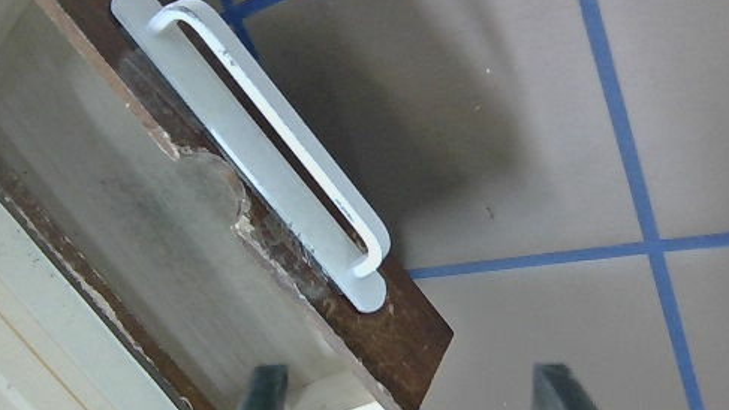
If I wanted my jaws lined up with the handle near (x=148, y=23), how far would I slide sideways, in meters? 0.116 m to the left.
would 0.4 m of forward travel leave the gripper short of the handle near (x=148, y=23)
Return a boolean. False
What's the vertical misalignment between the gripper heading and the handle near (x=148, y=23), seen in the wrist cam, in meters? 0.093 m up.
